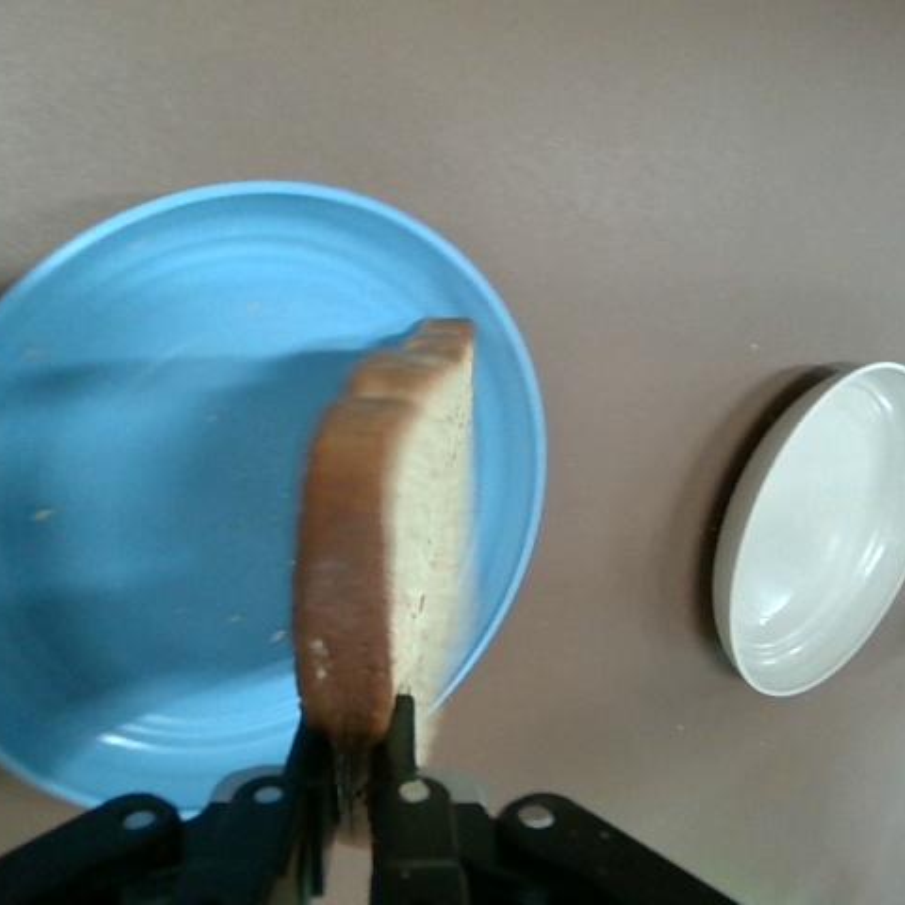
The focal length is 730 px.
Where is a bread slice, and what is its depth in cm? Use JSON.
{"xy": [383, 583], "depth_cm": 12.4}
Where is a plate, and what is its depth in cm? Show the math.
Position in the image: (826, 513)
Edge pixels: (752, 685), (895, 365)
Span in pixels = √((895 − 752)² + (685 − 365)²) = 350 px
Physical span ≈ 19.6 cm
Distance from the camera = focal length × physical span / span in pixels = 730 × 19.6 / 350 = 40.9 cm
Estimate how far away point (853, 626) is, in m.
0.47
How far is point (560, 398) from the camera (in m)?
0.31
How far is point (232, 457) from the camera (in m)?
0.23
